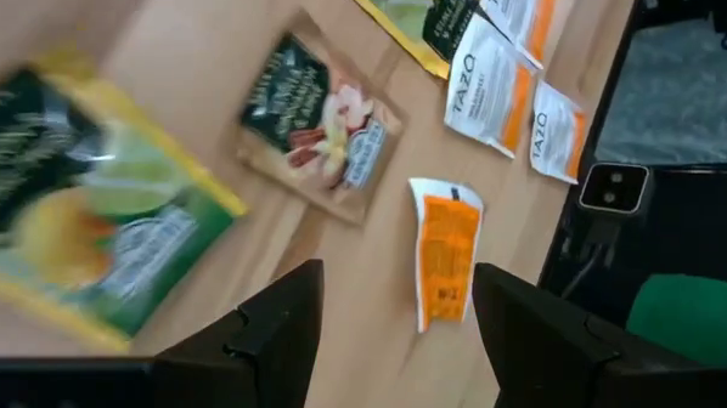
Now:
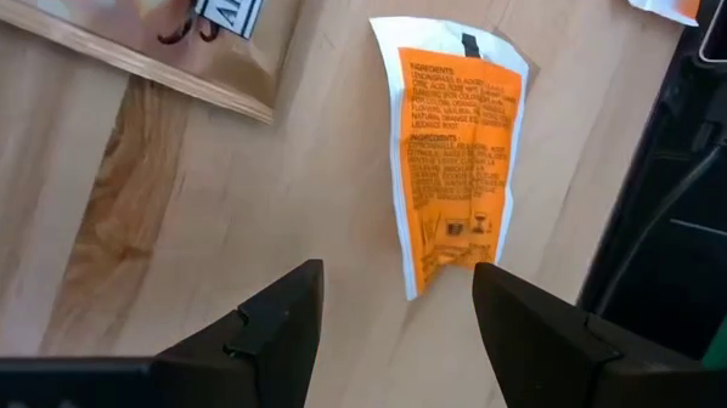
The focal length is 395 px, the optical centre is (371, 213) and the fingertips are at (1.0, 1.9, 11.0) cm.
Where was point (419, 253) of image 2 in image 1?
[425, 305]
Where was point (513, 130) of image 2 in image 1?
[474, 240]
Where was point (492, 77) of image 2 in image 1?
[465, 210]
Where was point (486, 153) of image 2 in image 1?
[461, 252]
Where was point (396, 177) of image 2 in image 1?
[417, 261]
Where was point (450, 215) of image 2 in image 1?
[440, 285]
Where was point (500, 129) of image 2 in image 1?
[468, 239]
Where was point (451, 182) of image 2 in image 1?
[443, 266]
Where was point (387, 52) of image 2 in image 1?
[417, 197]
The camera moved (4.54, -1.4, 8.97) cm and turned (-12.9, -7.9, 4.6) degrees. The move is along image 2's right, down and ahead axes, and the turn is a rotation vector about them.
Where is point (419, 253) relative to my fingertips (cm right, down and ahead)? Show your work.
Match in image 1: (425, 305)
Lens distortion: small
Without the rotation = (425, 305) rotated by (12.9, 7.9, -4.6) degrees = (484, 209)
Shift in x = 484 - 419 = 65 px
Pixels from centre = 484 - 371 = 113 px
Depth = (focal length * move right - pixels from centre * move ahead) / shift = (395 * 4.54 - 113 * 8.97) / 65 = (1793.3 - 1013.61) / 65 = 779.69 / 65 = 12.0 cm
Right of the camera = (x - centre x) * depth / focal length = (419 - 371) * 12.0 / 395 = 1.5 cm
Down from the camera = (y - centre y) * depth / focal length = (253 - 213) * 12.0 / 395 = 1.2 cm
Offset = (right, down, depth) - fingertips = (1.5, 1.2, 12.0) - (1.0, 1.9, 11.0) = (0.5, -0.7, 1.0) cm
Would the fingertips close on that exact spot? maybe
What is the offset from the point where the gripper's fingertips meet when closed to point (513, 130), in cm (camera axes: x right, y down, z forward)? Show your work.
Match in image 1: (474, 240)
Lens distortion: small
Without the rotation = (474, 240) rotated by (12.9, 7.9, -4.6) degrees = (535, 138)
Shift in x = 535 - 513 = 22 px
Pixels from centre = 535 - 371 = 164 px
Depth = (focal length * move right - pixels from centre * move ahead) / shift = (395 * 4.54 - 164 * 8.97) / 22 = (1793.3 - 1471.08) / 22 = 322.22 / 22 = 14.6 cm
Right of the camera = (x - centre x) * depth / focal length = (513 - 371) * 14.6 / 395 = 5.2 cm
Down from the camera = (y - centre y) * depth / focal length = (130 - 213) * 14.6 / 395 = -3.1 cm
Offset = (right, down, depth) - fingertips = (5.2, -3.1, 14.6) - (1.0, 1.9, 11.0) = (4.2, -5.0, 3.6) cm
Would the fingertips close on that exact spot? no
